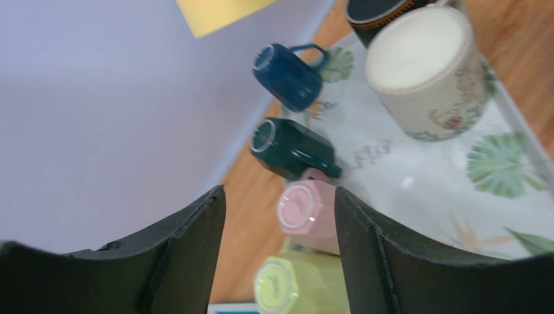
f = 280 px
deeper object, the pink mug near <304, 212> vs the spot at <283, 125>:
The spot at <283, 125>
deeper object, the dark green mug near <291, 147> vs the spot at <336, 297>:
The dark green mug near <291, 147>
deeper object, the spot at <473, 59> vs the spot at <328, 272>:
The spot at <328, 272>
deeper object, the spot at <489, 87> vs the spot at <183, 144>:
The spot at <183, 144>
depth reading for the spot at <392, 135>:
379 millimetres
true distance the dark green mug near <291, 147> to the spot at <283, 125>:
31 millimetres
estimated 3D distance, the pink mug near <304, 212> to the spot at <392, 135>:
176 millimetres
